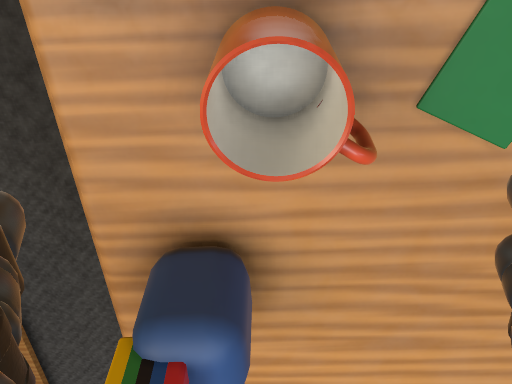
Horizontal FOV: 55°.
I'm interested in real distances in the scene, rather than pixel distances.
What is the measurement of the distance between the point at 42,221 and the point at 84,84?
109.2 centimetres

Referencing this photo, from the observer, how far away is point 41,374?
163.6 centimetres

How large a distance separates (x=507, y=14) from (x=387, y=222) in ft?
0.619

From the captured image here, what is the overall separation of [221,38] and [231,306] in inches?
7.91

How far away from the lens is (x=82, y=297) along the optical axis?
1.501m

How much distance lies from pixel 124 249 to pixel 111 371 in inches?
5.34

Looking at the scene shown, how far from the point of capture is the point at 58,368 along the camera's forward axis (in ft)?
5.497

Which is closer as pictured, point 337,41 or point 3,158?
point 337,41

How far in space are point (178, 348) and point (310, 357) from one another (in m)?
0.227

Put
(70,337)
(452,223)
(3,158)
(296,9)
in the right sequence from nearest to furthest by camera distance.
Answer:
1. (296,9)
2. (452,223)
3. (3,158)
4. (70,337)

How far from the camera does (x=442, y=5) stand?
34.2 cm

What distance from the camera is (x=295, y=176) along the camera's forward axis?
30.5cm

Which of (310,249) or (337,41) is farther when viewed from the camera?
(310,249)

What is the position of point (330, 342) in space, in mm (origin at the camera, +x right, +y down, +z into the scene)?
(79, 160, 521)

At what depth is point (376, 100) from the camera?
37.9cm

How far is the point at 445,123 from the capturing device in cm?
38.8

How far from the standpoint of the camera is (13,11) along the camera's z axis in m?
1.062

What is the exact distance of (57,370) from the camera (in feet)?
5.515

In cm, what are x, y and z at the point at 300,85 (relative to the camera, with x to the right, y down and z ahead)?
(3.3, -8.0, 36.7)

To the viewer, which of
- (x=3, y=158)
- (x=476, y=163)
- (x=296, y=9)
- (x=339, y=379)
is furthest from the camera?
(x=3, y=158)

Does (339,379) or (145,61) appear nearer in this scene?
(145,61)

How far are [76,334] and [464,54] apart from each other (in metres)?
1.539

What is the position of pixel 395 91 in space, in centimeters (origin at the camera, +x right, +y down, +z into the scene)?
(10.7, -7.7, 37.5)
